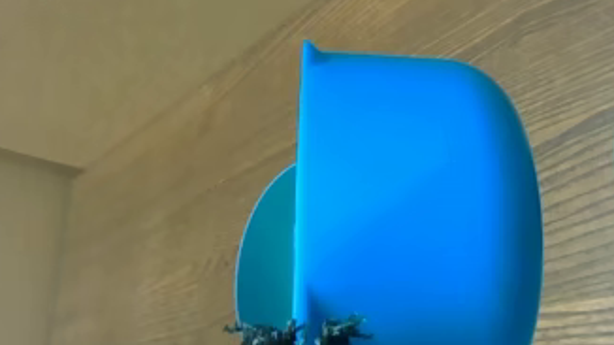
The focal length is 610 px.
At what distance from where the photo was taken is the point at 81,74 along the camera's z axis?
819 millimetres

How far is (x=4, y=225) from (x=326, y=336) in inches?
43.89

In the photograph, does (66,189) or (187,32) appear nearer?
(187,32)

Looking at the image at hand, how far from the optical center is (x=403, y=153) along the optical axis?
10.6cm

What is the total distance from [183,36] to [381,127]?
26.72 inches

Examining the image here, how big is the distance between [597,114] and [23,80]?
72.1 cm

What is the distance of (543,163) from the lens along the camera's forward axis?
42.9cm

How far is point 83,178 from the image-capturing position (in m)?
1.14

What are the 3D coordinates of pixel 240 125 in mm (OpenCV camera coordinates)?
(-82, -59, 752)

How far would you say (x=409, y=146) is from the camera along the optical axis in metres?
0.11

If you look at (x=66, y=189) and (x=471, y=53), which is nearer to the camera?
(x=471, y=53)

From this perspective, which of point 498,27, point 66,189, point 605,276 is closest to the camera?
point 605,276

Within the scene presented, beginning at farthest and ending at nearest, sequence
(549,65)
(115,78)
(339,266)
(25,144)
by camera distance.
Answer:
(25,144)
(115,78)
(549,65)
(339,266)

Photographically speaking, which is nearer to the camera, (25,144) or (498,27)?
(498,27)

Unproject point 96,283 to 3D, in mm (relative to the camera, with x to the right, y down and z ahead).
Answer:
(-330, 173, 976)

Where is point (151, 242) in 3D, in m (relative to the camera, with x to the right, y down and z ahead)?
(-0.215, 0.096, 0.860)

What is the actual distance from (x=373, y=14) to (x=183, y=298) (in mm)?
413

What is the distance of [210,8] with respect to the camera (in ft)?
2.29

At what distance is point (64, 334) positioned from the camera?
103.2 cm

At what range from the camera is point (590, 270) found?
0.39 metres

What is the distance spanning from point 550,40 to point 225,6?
38.2 centimetres

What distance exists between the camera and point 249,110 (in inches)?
29.31
